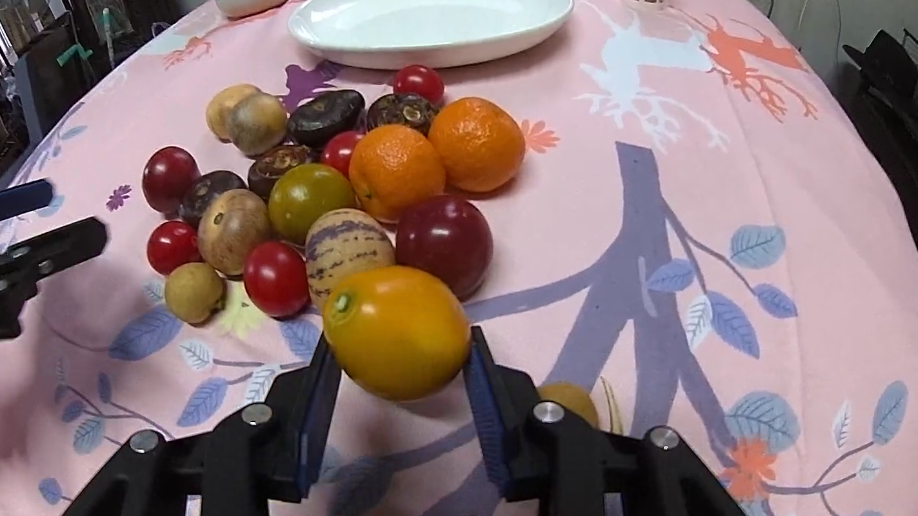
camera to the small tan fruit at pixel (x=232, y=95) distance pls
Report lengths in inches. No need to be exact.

10

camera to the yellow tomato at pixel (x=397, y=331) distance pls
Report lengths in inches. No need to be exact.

4

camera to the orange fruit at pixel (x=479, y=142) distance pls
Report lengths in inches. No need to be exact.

7

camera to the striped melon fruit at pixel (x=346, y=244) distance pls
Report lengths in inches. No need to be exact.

5

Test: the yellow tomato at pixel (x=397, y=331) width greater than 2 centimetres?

yes

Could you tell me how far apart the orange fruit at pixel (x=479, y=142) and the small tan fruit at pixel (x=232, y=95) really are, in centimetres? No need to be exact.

18

